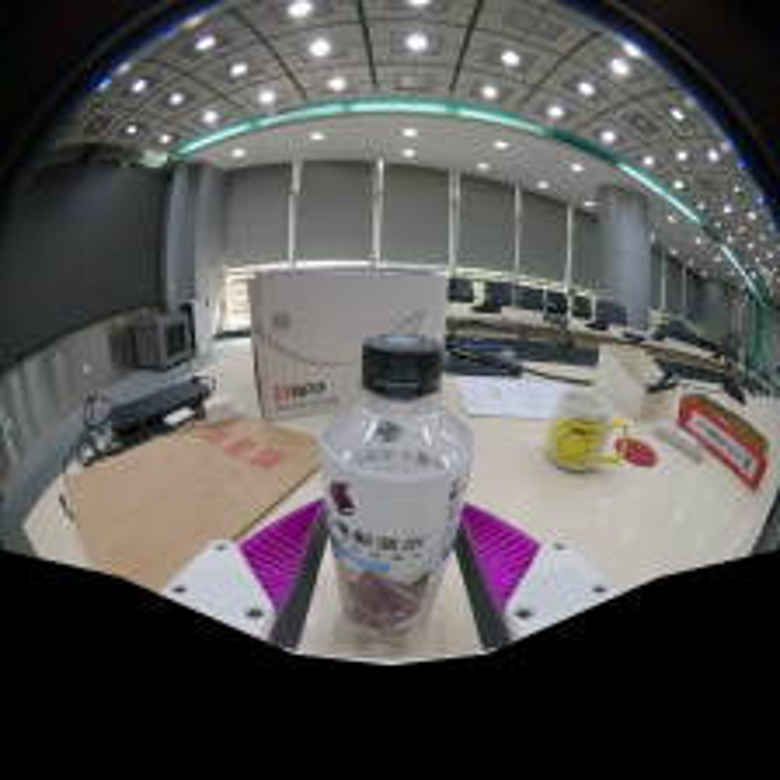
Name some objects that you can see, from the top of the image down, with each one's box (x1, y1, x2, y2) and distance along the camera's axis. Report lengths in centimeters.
1. white cardboard box: [247, 268, 446, 421], 41.9 cm
2. black office chair: [449, 279, 474, 303], 495.2 cm
3. black office chair: [484, 282, 512, 306], 491.8 cm
4. black office chair: [515, 286, 543, 310], 499.2 cm
5. black office chair: [543, 289, 568, 313], 507.9 cm
6. black office chair: [571, 296, 592, 320], 511.0 cm
7. black office chair: [595, 299, 627, 327], 294.2 cm
8. white open box: [592, 345, 676, 421], 51.1 cm
9. white paper sheet: [453, 376, 571, 418], 57.7 cm
10. black electronic device: [111, 380, 209, 439], 35.8 cm
11. yellow and white mug: [547, 390, 630, 470], 32.0 cm
12. white power adapter: [202, 397, 237, 425], 42.3 cm
13. red round coaster: [616, 439, 658, 467], 36.0 cm

